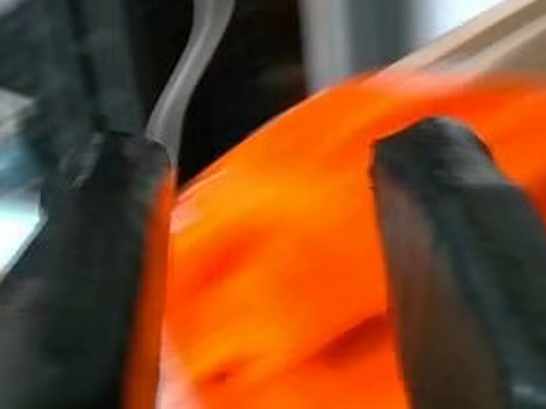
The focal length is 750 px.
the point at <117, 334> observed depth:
2.5 in
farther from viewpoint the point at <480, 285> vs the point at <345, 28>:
the point at <345, 28>
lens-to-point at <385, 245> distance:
3.7 in
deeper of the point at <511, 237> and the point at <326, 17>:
the point at <326, 17>
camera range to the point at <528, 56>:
13.2 in
